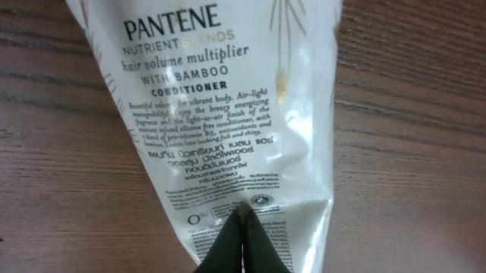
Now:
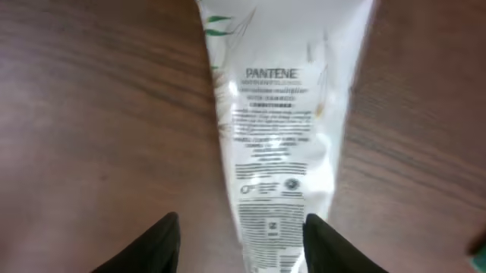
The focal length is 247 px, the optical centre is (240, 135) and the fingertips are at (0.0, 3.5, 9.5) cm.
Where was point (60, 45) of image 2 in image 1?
out of view
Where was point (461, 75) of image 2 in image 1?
out of view
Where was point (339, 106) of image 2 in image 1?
[320, 67]
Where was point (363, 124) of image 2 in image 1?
[359, 82]
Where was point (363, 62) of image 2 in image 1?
out of view
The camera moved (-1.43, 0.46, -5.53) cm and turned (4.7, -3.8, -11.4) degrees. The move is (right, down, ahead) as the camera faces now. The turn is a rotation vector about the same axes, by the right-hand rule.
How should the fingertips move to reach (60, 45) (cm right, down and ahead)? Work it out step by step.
Same point in image 1: out of view, so can't triangulate
Depth ≈ 12.7 cm
Right of the camera ≈ -9.4 cm
Down from the camera ≈ -4.7 cm
Offset = (right, down, depth) − fingertips = (-9.4, -4.7, 12.7) − (0.0, 3.5, 9.5) = (-9.4, -8.2, 3.2) cm
Between the fingers? no
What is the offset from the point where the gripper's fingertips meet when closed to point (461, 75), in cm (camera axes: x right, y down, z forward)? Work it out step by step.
Same point in image 1: out of view, so can't triangulate
Depth ≈ 14.0 cm
Right of the camera ≈ 12.7 cm
Down from the camera ≈ -3.5 cm
Offset = (right, down, depth) − fingertips = (12.7, -3.5, 14.0) − (0.0, 3.5, 9.5) = (12.7, -7.0, 4.5) cm
Between the fingers? no
